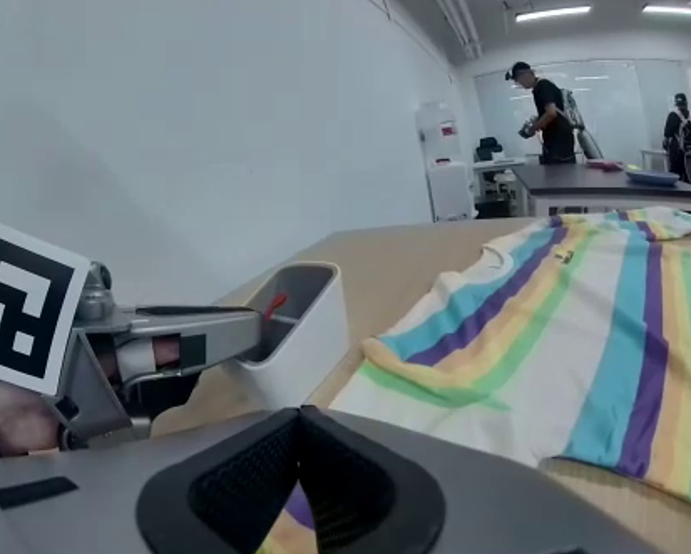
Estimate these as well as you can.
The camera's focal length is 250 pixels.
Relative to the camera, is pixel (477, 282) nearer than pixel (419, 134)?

yes

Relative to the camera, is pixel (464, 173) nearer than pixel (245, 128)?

no

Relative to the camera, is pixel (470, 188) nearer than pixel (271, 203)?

no

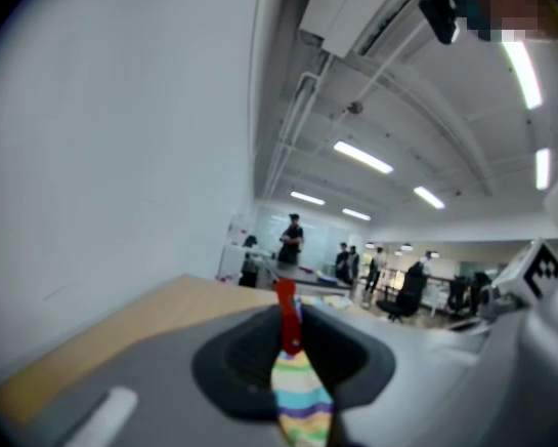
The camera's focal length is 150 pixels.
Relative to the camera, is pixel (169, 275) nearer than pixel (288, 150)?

yes

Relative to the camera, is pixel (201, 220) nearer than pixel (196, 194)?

no

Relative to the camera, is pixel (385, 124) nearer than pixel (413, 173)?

yes

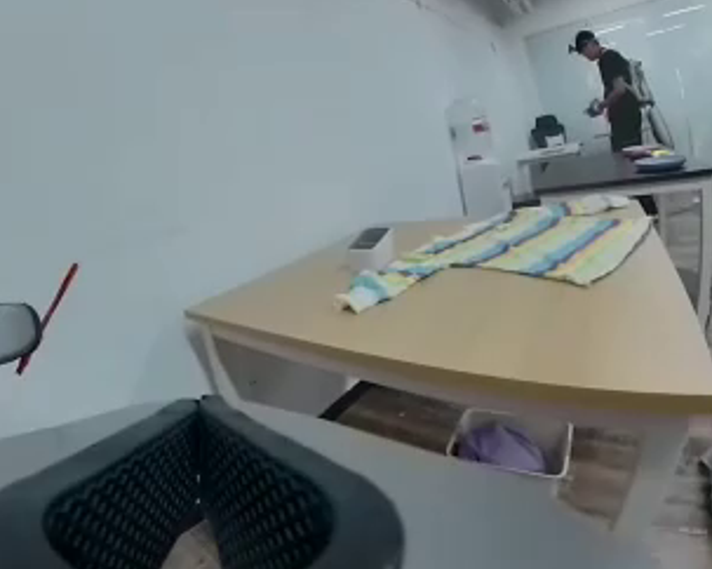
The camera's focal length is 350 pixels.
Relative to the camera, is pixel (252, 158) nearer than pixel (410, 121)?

yes

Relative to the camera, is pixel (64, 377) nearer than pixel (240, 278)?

yes

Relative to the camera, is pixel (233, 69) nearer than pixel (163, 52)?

no

